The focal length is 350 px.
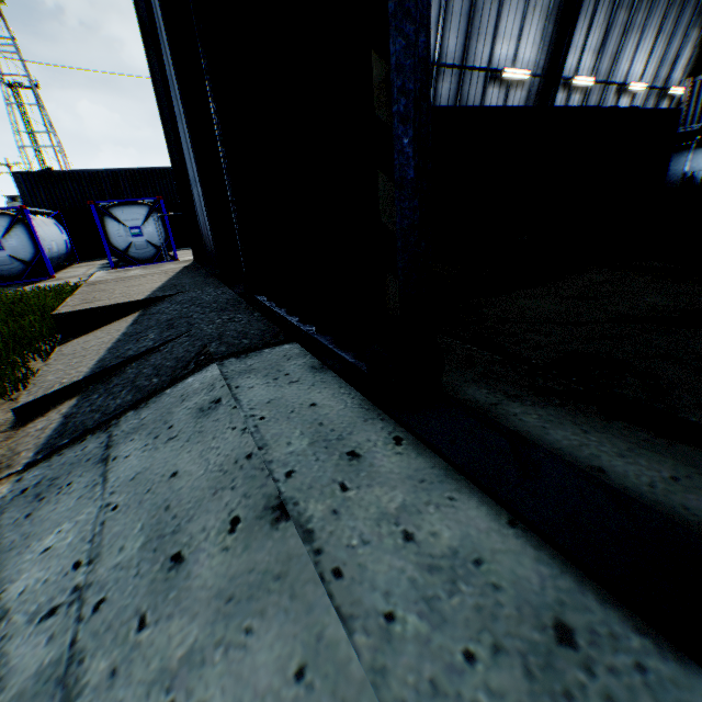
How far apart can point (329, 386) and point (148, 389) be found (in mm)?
2057

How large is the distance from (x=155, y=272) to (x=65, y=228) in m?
15.3

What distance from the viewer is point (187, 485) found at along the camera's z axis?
7.11 ft

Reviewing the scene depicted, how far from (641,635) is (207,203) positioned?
9.41 meters

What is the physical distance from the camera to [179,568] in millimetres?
1683

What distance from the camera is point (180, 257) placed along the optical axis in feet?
64.7

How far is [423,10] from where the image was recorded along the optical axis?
5.51 ft

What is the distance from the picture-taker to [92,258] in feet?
79.6

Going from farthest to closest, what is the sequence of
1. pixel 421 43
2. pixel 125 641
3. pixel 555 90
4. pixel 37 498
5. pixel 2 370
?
1. pixel 555 90
2. pixel 2 370
3. pixel 37 498
4. pixel 421 43
5. pixel 125 641

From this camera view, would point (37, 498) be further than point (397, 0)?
Yes

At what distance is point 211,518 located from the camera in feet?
6.15

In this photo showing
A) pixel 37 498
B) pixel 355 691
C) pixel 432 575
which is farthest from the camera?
pixel 37 498

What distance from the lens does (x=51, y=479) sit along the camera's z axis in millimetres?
2826

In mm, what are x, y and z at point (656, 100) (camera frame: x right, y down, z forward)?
(18222, -14951, 20938)

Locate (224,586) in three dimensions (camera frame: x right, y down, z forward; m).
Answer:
(-0.55, 1.02, 1.52)

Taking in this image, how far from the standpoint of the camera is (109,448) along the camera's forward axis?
2.91 meters

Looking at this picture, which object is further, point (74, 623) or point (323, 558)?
point (74, 623)

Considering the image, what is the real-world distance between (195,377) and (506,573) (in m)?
3.05

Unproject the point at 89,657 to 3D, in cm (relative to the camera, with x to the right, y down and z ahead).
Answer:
(-110, 129, 148)

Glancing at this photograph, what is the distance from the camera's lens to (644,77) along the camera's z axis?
19469mm

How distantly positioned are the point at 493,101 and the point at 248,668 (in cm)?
2003

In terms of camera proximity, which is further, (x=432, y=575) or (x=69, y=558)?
(x=69, y=558)

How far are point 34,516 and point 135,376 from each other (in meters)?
1.85
